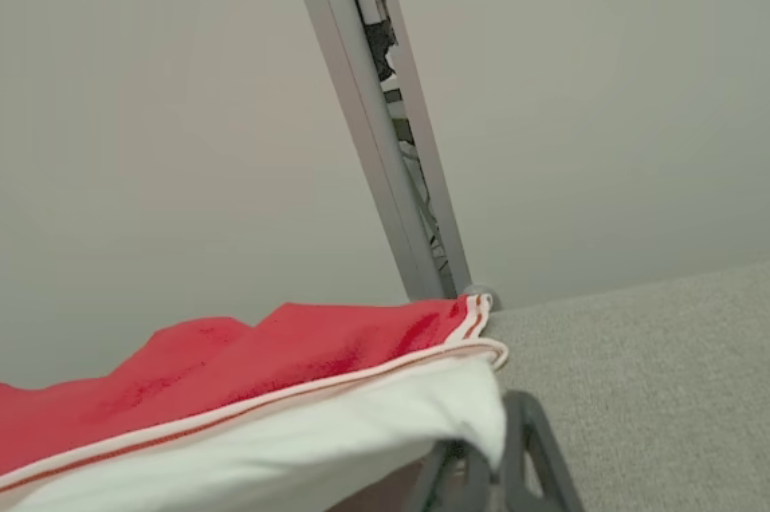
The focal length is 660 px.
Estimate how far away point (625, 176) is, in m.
0.587
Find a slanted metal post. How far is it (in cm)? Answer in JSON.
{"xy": [360, 63], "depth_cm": 54.5}
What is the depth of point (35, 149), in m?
0.581
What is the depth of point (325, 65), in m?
0.542
